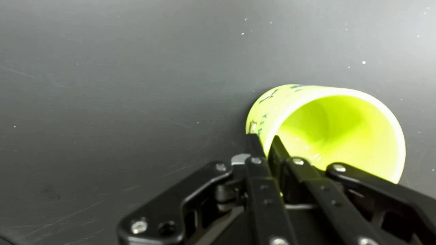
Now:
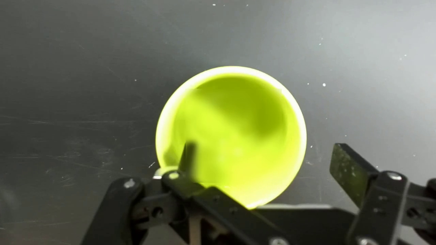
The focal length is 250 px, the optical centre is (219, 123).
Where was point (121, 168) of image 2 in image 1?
hidden
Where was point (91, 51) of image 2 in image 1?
[154, 112]
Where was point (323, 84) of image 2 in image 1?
[363, 62]
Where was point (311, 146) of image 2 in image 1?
hidden
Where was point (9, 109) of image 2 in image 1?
[101, 186]
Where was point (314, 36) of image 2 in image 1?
[338, 26]
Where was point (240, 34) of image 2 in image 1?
[273, 50]
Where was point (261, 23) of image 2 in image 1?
[288, 34]
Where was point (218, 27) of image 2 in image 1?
[252, 51]
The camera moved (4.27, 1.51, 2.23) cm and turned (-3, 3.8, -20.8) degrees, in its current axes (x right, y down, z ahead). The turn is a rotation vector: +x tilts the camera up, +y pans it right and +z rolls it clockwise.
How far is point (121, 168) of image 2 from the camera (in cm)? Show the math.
Match in image 1: hidden, so can't triangulate
Estimated depth ≈ 24.9 cm
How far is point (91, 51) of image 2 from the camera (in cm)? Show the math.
Match in image 1: (154, 112)
Lens distortion: small
Without the rotation = (154, 112) rotated by (3, -3.8, 20.8) degrees = (147, 73)
Parallax in x = 147 - 91 = 56 px
Pixels from centre = 147 - 219 = -72 px
Depth = (focal length · move right - pixels from centre · move ahead) / parallax = (250 · 4.27 - (-72) · 2.23) / 56 = (1067.5 - (-160.56)) / 56 = 1228.06 / 56 = 21.9 cm
